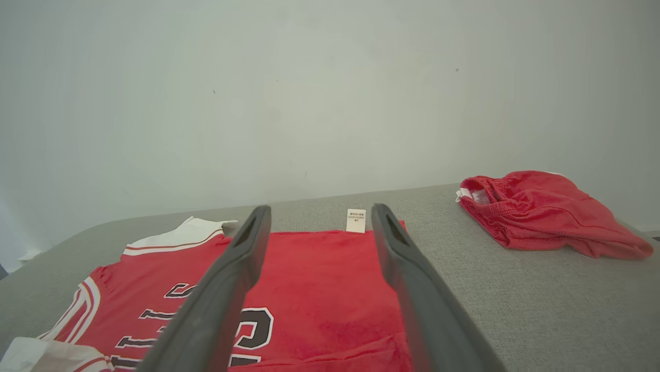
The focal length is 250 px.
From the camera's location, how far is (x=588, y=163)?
60.7cm

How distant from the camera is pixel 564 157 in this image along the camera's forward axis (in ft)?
1.999

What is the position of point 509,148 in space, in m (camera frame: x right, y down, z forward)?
(0.445, -0.141, 0.615)

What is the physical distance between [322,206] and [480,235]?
258 millimetres

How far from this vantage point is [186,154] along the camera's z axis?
0.705m

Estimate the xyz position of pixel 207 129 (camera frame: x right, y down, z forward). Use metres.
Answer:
(-0.326, -0.202, 0.670)

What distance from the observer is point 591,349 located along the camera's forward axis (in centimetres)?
18.4

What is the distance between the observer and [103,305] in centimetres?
30.6

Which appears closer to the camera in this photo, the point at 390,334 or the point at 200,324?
the point at 200,324

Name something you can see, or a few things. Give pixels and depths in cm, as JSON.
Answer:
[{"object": "garment", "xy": [319, 274], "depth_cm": 29.5}]

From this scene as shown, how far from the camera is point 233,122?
65.6 cm

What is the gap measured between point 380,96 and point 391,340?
1.783 feet

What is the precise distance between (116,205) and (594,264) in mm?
1114

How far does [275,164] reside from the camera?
0.692m

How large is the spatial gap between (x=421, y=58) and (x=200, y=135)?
58.4cm

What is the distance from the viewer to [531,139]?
23.69 inches

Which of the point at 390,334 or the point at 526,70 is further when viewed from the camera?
the point at 526,70

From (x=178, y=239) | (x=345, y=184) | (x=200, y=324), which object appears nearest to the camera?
(x=200, y=324)
